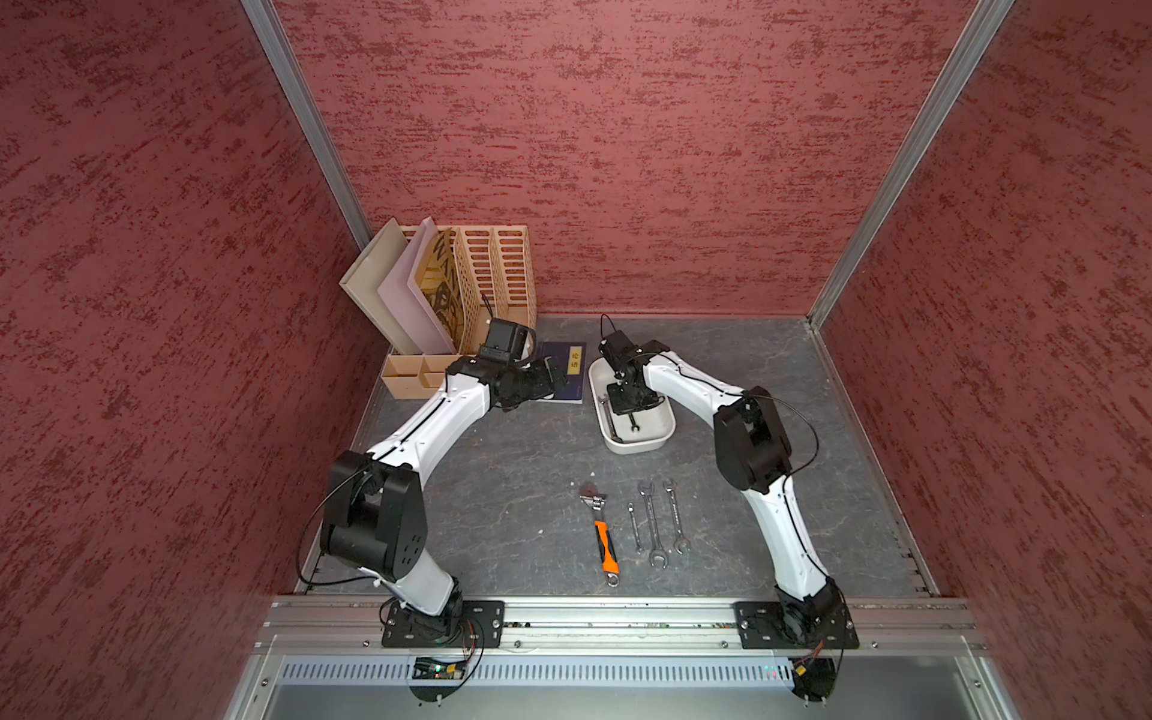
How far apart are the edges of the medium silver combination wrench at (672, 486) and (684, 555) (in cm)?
13.4
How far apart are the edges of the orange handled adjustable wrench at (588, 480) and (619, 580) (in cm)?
20.1
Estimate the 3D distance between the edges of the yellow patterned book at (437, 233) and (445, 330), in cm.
22.6
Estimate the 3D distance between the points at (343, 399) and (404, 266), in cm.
35.1
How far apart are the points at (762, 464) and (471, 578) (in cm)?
56.3
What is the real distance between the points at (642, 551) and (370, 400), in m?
0.766
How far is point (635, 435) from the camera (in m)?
0.991
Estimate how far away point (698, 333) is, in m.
1.206
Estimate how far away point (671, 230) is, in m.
1.052
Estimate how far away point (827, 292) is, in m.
1.177
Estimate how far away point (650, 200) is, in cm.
98.7
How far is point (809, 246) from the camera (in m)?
1.092
